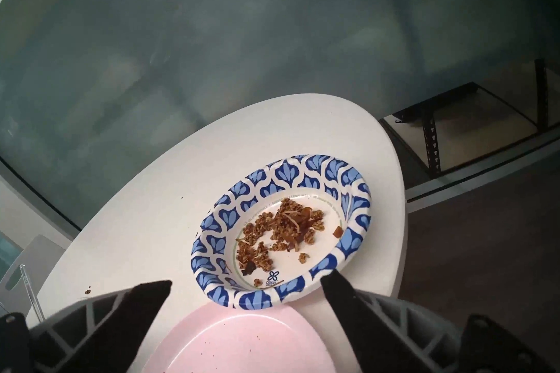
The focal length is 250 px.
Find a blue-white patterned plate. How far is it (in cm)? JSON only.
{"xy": [320, 182], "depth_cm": 25.9}
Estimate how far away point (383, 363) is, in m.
0.068
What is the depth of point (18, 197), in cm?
107.0
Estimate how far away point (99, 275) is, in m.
0.466
